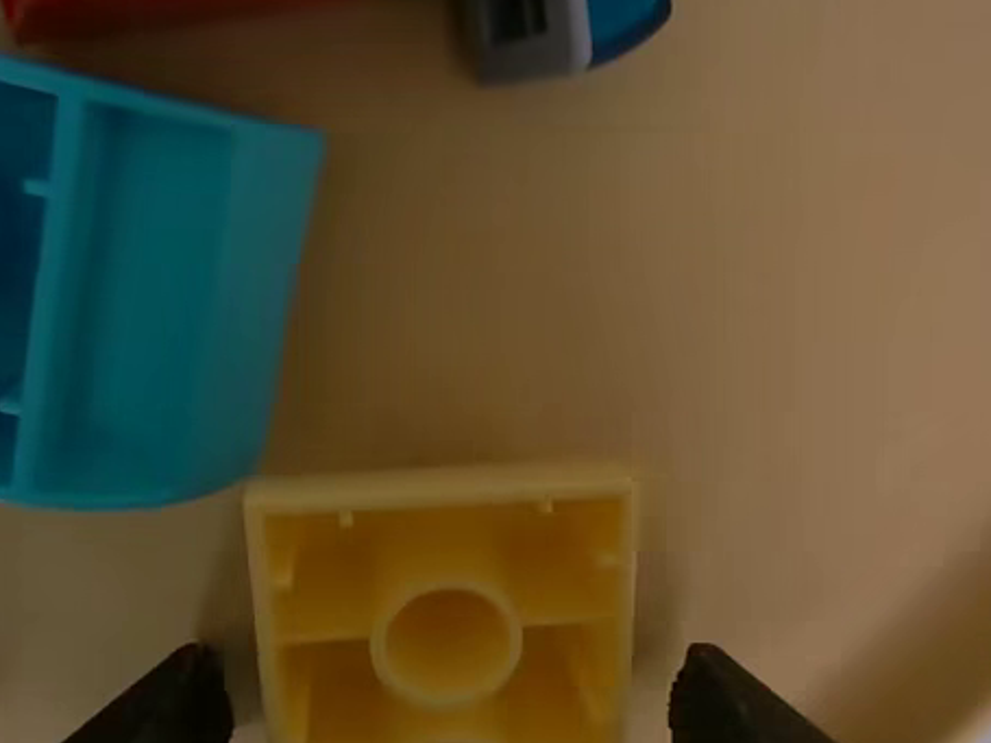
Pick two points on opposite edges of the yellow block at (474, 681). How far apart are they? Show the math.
Real size ≈ 3.4 cm
Edges: (262, 681), (630, 681)
Size in pixels = 630 - 262 = 368 px
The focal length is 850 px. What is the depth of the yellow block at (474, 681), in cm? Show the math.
Distance from the camera = focal length · real size / size in pixels = 850 · 3.4 / 368 = 7.9 cm
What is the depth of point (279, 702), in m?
0.077
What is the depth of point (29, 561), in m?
0.089
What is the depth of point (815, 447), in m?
0.092
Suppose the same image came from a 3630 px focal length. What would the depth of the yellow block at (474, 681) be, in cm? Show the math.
Distance from the camera = focal length · real size / size in pixels = 3630 · 3.4 / 368 = 33.5 cm
